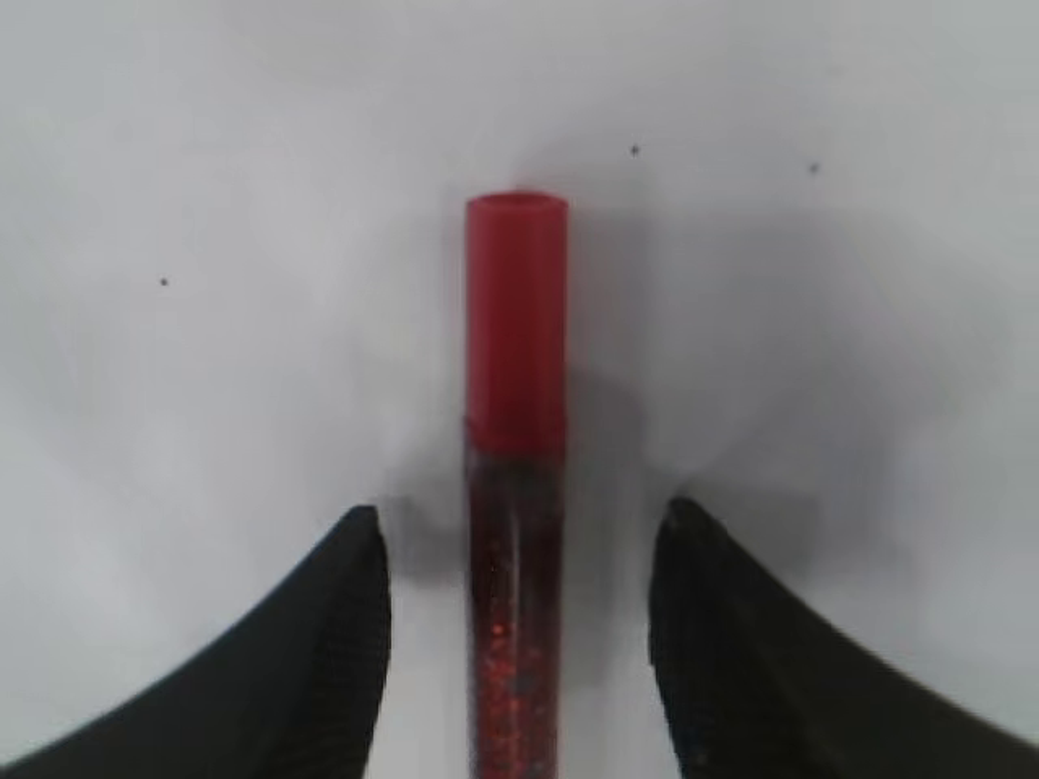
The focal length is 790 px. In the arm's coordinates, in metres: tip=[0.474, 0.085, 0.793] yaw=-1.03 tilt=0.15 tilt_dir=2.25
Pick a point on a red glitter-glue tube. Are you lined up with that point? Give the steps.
Red glitter-glue tube: at (517, 487)
Spot straight below the gripper: (515, 526)
Offset right in the image ≈ 0.001 m
Offset up in the image ≈ 0.015 m
Image right, in the arm's axes = (cos(yaw), sin(yaw)) = (cos(-1.03), sin(-1.03)) = (0.515, -0.857)
Image up, in the arm's axes = (-sin(yaw), cos(yaw)) = (0.857, 0.515)
Move = offset right × image right + offset up × image up = 0.001 × (0.515, -0.857) + 0.015 × (0.857, 0.515) = (0.013, 0.007) m
New position = tip + move = (0.474, 0.085) + (0.013, 0.007) = (0.487, 0.092) m
Distance to move = √(0.013² + 0.007²) = 0.015 m
Lined up (within 0.02 m)? 0.015 < 0.02, so yes
